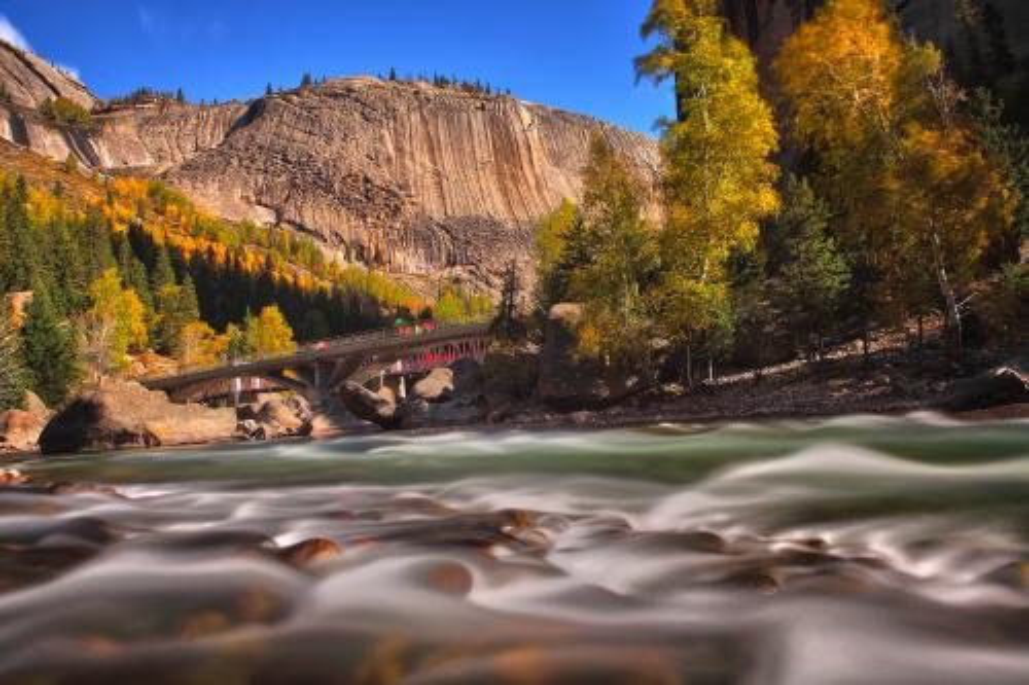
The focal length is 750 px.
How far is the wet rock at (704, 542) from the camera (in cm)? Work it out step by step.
Opposite edges: (682, 541), (726, 543)
True size: about 29.9 cm
Size in pixels = sqrt((726 - 682)^2 + (543 - 541)^2) = 44 px
Distance from the camera = focal length * true size / size in pixels = 750 * 29.9 / 44 = 509.7 cm
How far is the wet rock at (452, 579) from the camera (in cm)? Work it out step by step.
Opposite edges: (427, 579), (473, 579)
True size: about 25.4 cm
Size in pixels = 473 - 427 = 46 px
Distance from the camera = focal length * true size / size in pixels = 750 * 25.4 / 46 = 414.1 cm
